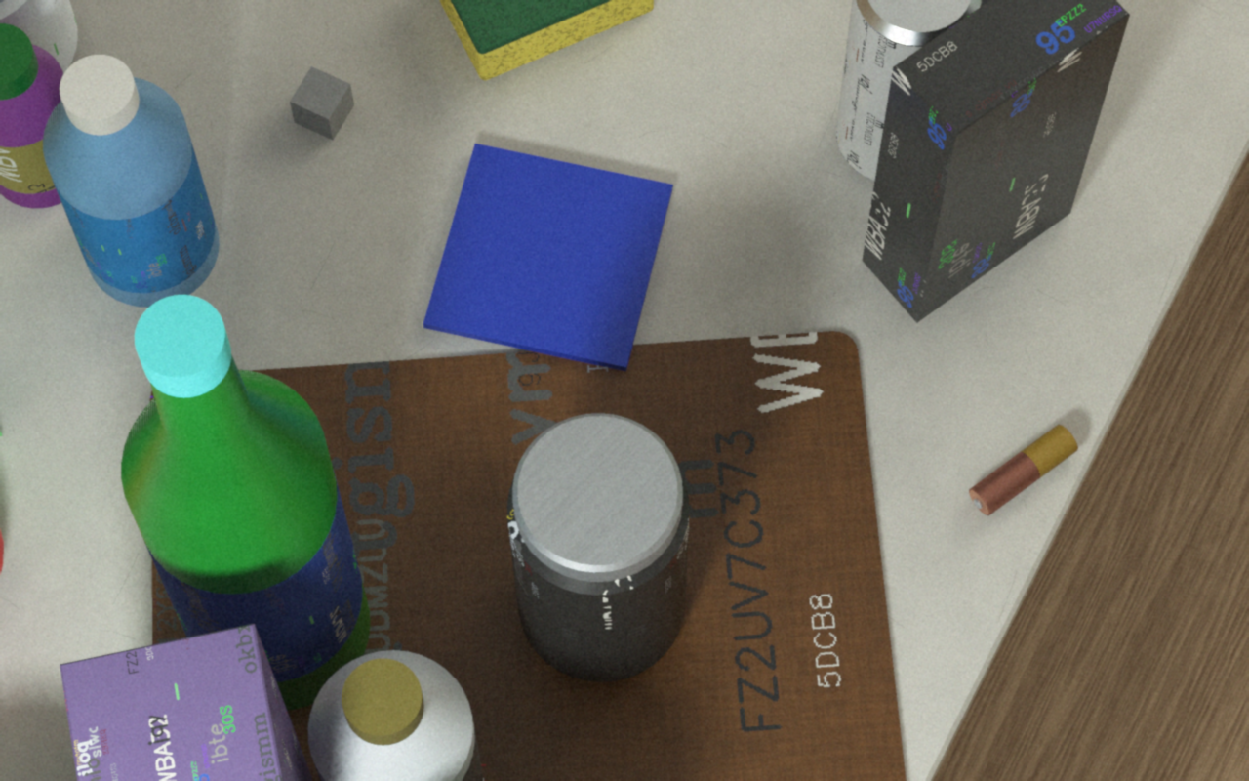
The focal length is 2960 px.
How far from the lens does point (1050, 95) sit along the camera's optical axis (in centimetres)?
118.6

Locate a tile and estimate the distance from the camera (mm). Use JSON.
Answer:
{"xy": [548, 257], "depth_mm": 1320}

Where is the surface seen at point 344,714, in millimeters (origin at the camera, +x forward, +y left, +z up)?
(1101, 104, -120)

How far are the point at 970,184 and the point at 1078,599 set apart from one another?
0.762 m

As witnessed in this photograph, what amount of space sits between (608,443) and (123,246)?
0.253 meters

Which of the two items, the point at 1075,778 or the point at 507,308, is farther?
the point at 1075,778

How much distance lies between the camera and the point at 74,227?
127.0 cm

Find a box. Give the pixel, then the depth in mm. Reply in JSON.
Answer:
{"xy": [987, 142], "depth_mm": 1181}

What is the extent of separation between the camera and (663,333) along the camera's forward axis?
131.3 centimetres

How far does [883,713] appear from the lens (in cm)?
124.2

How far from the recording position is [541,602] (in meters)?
1.173

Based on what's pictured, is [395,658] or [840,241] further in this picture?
[840,241]

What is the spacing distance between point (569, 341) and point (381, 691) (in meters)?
0.250

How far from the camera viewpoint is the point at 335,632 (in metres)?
1.192

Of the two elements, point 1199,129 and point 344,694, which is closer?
point 344,694

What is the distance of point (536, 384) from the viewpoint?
1301 millimetres

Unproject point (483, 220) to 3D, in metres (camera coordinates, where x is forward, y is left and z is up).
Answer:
(1.327, 0.063, 0.076)

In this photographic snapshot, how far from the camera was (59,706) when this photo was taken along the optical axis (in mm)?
1247

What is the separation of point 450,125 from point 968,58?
0.942ft
